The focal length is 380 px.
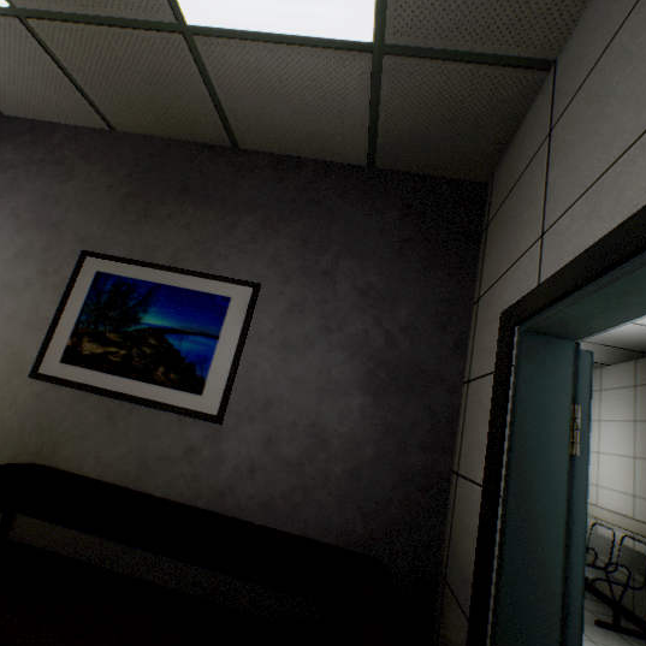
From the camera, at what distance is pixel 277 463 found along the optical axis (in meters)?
2.24

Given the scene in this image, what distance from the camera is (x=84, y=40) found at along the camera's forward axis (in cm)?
213

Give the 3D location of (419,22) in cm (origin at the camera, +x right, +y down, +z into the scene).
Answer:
(42, -132, 163)

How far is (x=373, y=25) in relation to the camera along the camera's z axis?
66.9 inches

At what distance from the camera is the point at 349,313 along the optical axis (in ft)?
7.93

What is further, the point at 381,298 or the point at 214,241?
the point at 214,241

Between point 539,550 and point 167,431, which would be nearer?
point 539,550

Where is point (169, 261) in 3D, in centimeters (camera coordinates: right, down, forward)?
(-105, -42, 261)

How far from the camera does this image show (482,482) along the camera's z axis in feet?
5.22

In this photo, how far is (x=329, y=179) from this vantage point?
2664 millimetres

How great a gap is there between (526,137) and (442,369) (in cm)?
131

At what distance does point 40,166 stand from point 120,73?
112 centimetres

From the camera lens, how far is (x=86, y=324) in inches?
99.8

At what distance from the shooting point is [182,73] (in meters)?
2.22

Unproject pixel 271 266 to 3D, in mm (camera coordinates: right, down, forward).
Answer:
(-342, -377, 2539)

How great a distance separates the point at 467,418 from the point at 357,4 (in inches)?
79.8

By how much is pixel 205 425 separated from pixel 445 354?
1.49 meters

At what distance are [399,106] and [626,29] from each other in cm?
114

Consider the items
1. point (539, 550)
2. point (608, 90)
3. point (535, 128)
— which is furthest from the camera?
point (535, 128)

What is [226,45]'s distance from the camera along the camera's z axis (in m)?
1.96

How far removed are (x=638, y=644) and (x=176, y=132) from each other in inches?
265

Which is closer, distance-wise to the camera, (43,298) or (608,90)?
(608,90)

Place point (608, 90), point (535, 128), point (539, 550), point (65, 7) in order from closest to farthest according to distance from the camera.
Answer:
point (608, 90) < point (539, 550) < point (535, 128) < point (65, 7)
